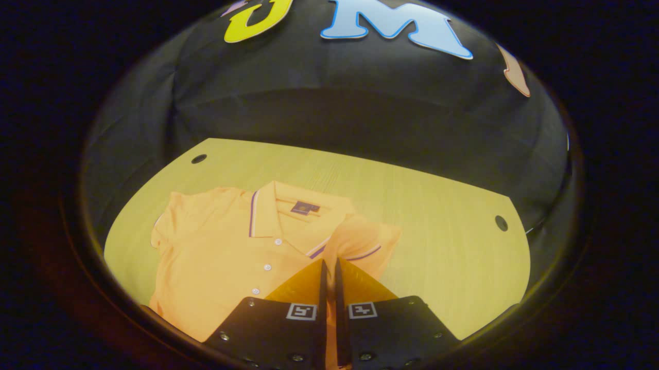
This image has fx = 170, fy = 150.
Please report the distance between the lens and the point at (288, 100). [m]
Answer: About 0.37 m from the camera.
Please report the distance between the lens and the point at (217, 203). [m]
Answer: About 0.26 m from the camera.
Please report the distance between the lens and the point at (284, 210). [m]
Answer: About 0.26 m from the camera.
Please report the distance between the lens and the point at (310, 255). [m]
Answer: About 0.20 m from the camera.
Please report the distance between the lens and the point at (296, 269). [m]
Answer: About 0.18 m from the camera.
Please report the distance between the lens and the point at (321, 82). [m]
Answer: About 0.32 m from the camera.
